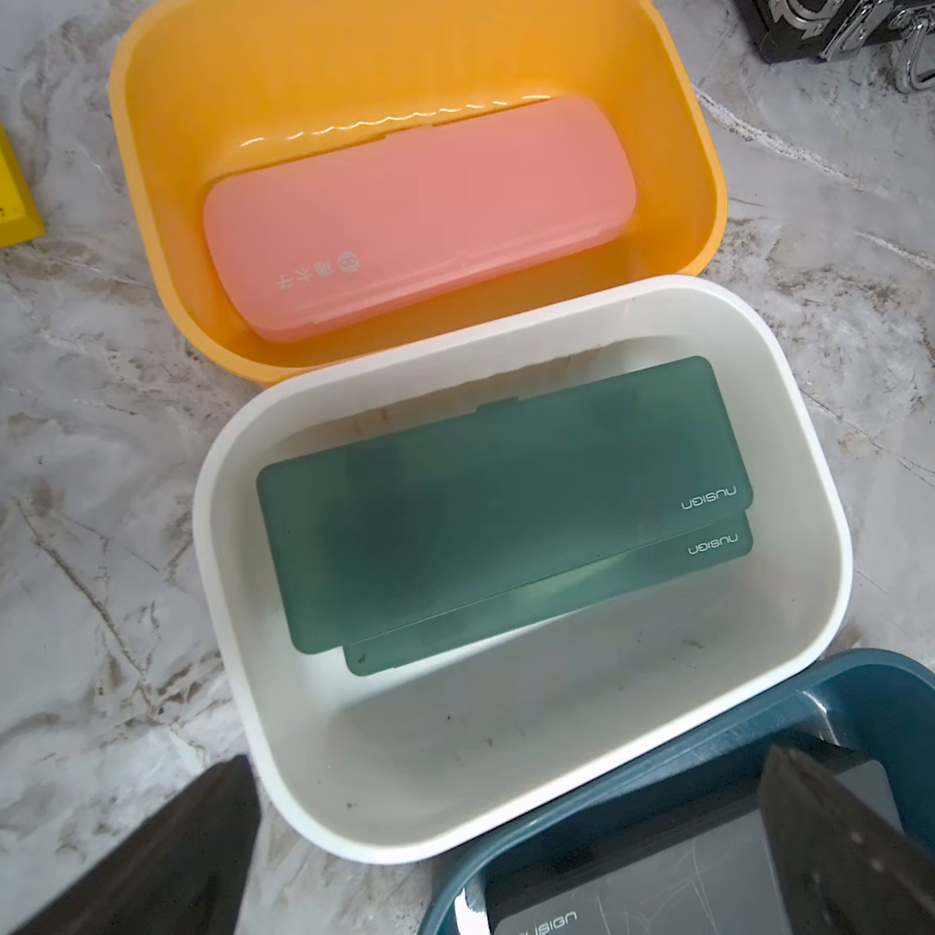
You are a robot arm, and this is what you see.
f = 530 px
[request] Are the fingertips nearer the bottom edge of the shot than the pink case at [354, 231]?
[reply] Yes.
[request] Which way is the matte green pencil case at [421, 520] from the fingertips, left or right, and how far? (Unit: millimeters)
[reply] Measured sideways from the fingers, the position of the matte green pencil case at [421, 520] is 34 mm to the left.
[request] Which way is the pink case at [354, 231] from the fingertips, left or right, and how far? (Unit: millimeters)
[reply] Measured sideways from the fingers, the position of the pink case at [354, 231] is 74 mm to the left.
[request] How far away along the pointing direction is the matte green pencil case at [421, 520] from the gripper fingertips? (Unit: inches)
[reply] The approach-axis offset between the TCP and the matte green pencil case at [421, 520] is 4.4 in.
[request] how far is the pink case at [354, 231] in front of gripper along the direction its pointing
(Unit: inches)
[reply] The forward offset of the pink case at [354, 231] from the gripper's fingertips along the gripper's pointing direction is 8.3 in.
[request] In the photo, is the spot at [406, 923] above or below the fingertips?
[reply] In the photo, the spot at [406, 923] is below the fingertips.
